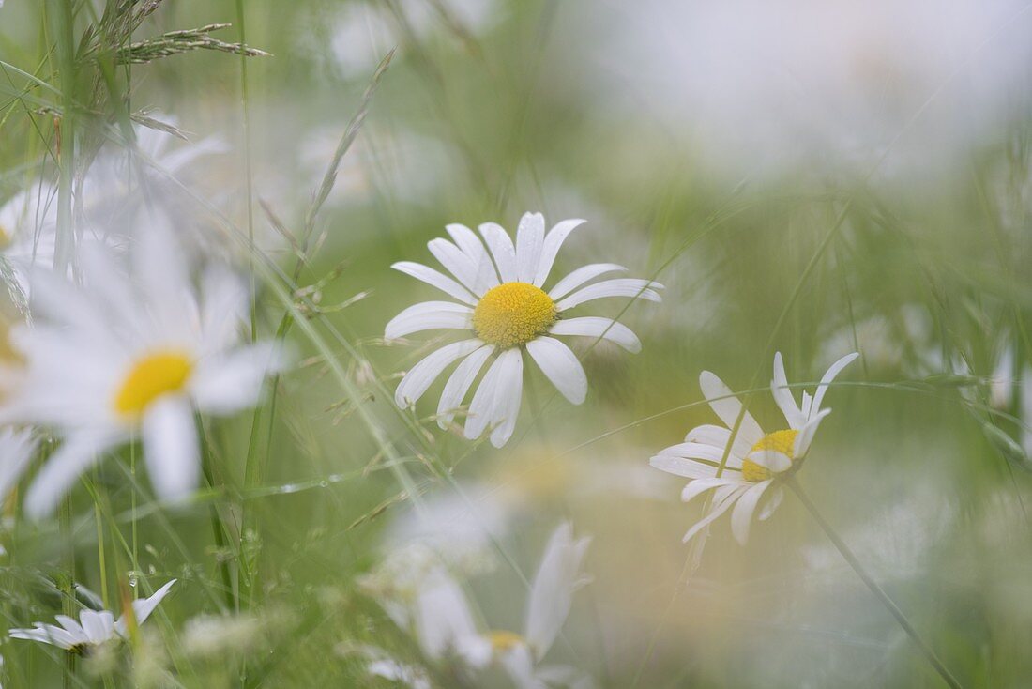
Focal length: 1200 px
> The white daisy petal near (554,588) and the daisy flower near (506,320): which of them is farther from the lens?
daisy flower
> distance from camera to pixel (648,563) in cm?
19.0
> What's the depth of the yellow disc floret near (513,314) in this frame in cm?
20.1
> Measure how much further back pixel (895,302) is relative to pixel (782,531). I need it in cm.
5.6
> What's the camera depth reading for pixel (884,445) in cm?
21.9
